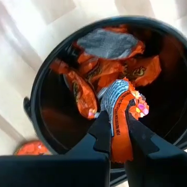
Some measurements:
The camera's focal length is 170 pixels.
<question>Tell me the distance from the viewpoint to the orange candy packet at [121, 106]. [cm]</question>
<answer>Roughly 10.3 cm from the viewpoint.</answer>
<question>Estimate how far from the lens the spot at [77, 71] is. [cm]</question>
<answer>20.7 cm or so.</answer>
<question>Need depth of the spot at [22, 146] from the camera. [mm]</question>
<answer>I'd say 279 mm.</answer>
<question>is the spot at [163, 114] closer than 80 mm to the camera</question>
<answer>no</answer>
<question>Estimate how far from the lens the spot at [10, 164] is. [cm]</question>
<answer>The depth is 3.5 cm.</answer>
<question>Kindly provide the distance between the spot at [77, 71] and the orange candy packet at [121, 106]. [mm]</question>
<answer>About 115 mm.</answer>
